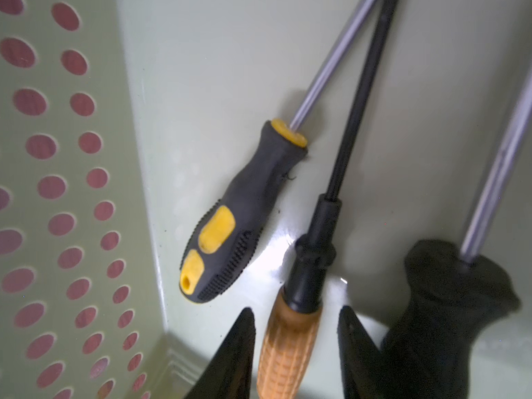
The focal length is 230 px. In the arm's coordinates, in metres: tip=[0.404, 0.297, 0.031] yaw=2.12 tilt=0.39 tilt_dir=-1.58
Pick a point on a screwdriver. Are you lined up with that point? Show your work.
Screwdriver: pixel (221, 245)
Where the gripper would land: (296, 320)
Error right in the image ≈ -0.027 m
Error up in the image ≈ 0.031 m
Image right, in the arm's axes = (cos(yaw), sin(yaw)) = (cos(2.12), sin(2.12)) = (-0.522, 0.853)
Image up, in the arm's axes = (-sin(yaw), cos(yaw)) = (-0.853, -0.522)
Move = error right · image right + error up · image up = -0.027 · (-0.522, 0.853) + 0.031 · (-0.853, -0.522) = (-0.012, -0.039) m
Goal = tip + move = (0.404, 0.297) + (-0.012, -0.039) = (0.392, 0.258) m
Length of the move = √((-0.012)² + (-0.039)²) = 0.041 m
Lined up (within 0.02 m)? 0.041 ≥ 0.02, so no
